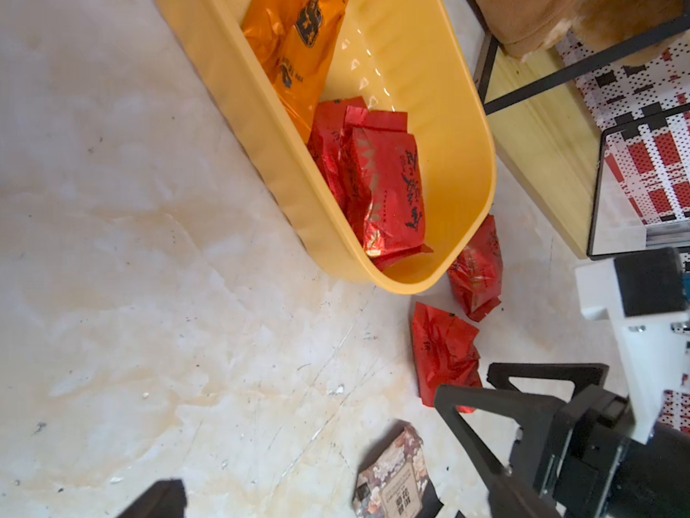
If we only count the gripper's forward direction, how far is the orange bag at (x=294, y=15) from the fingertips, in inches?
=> 8.8
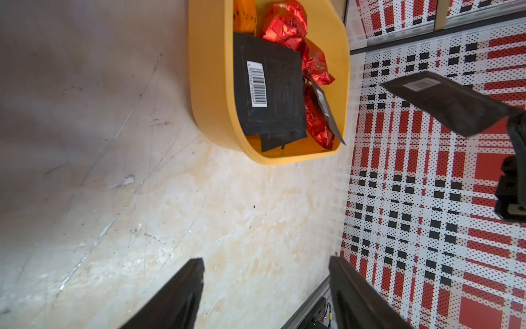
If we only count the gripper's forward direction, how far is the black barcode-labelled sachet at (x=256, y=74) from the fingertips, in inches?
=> 4.5
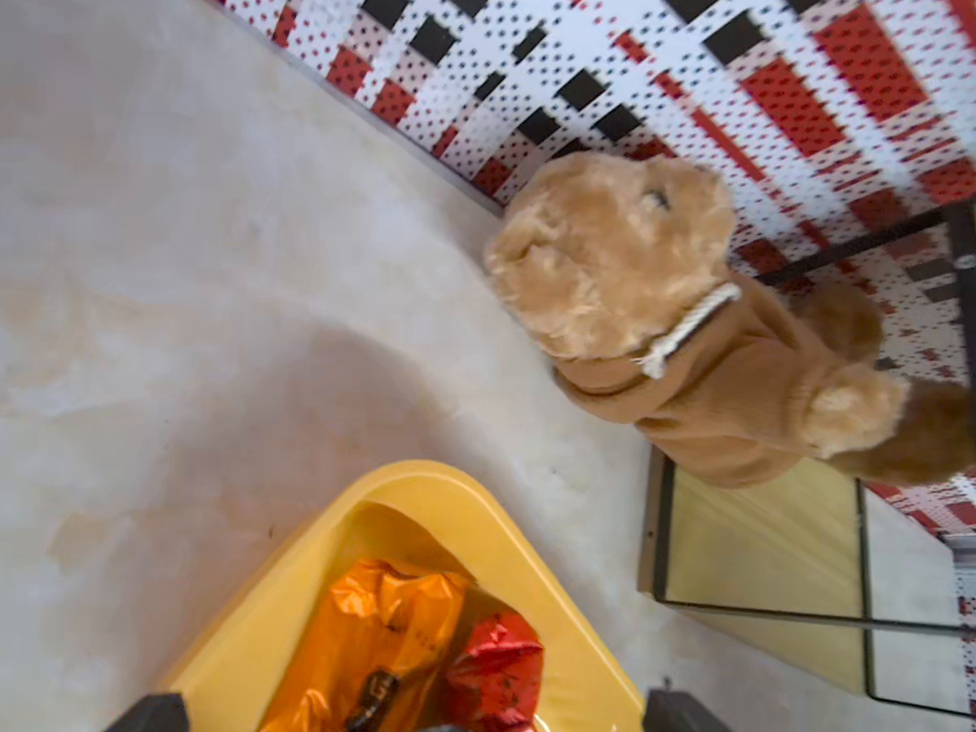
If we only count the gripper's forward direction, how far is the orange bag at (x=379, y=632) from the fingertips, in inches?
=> 4.2
